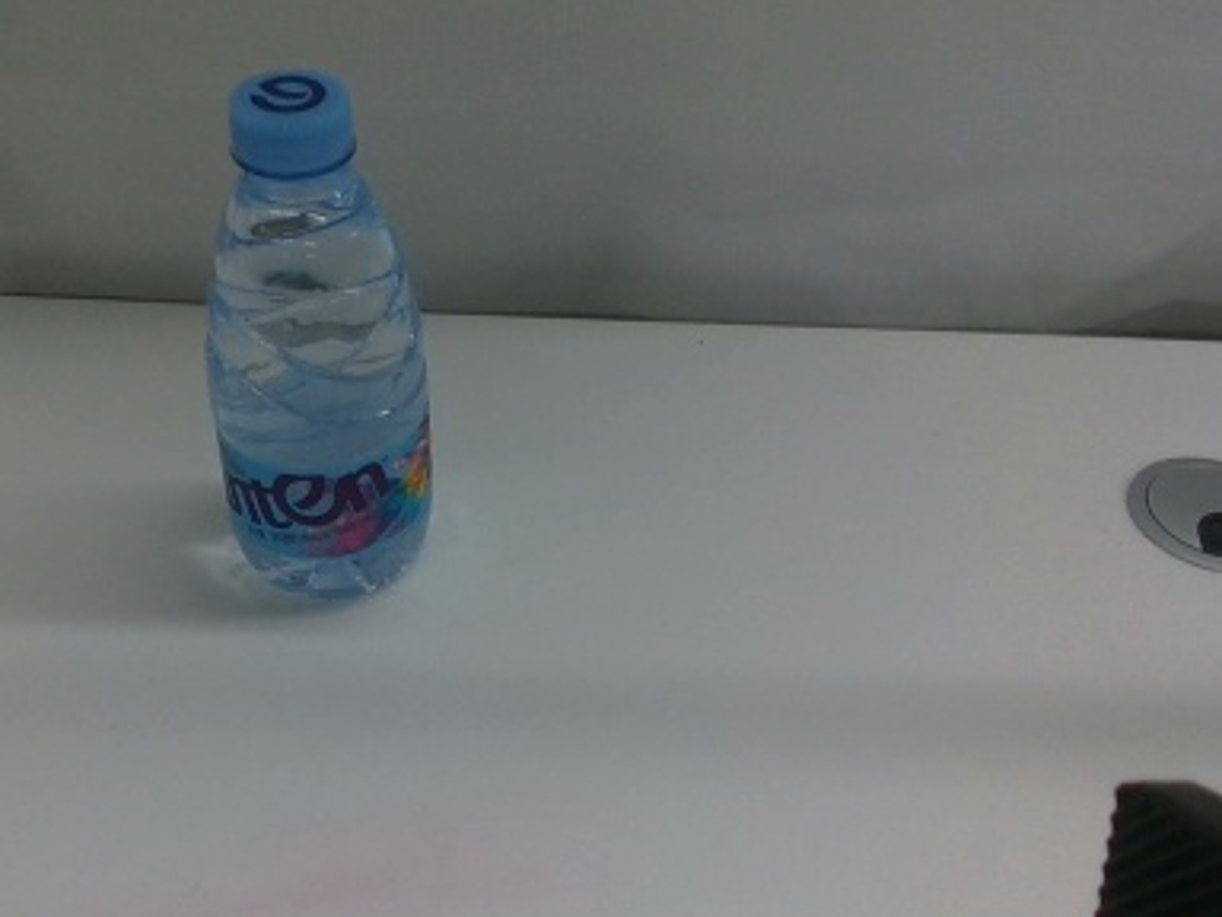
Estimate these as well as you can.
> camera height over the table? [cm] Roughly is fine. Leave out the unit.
34
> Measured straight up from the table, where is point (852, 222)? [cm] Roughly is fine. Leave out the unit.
3
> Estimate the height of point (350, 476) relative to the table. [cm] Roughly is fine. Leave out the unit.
5
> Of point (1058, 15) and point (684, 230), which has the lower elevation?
point (684, 230)
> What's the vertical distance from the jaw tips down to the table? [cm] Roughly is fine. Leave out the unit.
23
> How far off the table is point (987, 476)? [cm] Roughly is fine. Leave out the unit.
0
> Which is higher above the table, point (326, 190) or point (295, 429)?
point (326, 190)
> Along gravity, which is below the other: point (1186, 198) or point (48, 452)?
point (48, 452)
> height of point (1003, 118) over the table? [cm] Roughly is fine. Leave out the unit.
7
